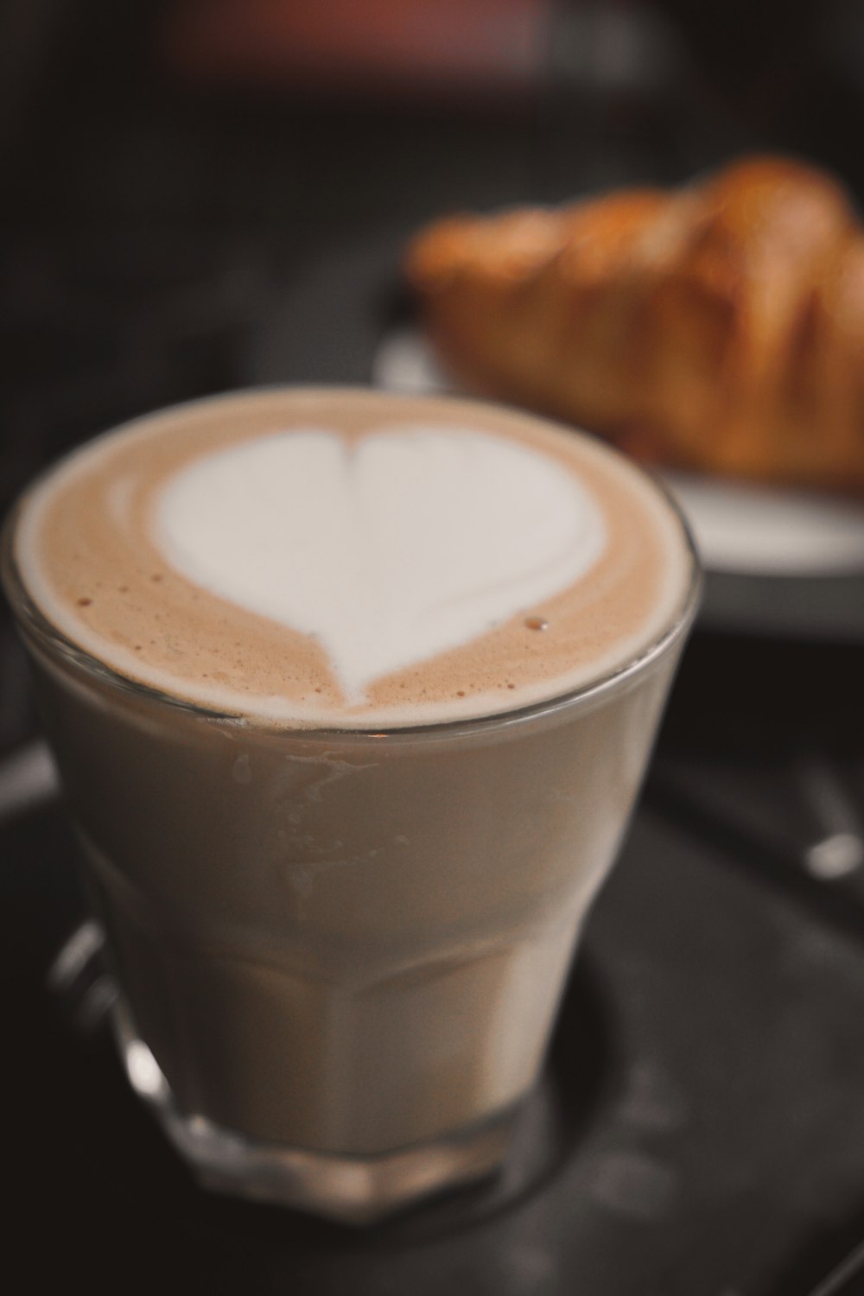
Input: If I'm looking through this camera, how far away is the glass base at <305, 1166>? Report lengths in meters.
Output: 0.272
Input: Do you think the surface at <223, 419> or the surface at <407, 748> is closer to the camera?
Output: surface at <407, 748>
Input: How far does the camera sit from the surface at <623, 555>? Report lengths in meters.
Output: 0.252
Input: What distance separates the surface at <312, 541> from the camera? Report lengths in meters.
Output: 0.247
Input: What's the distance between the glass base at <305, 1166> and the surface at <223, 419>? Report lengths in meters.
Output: 0.107
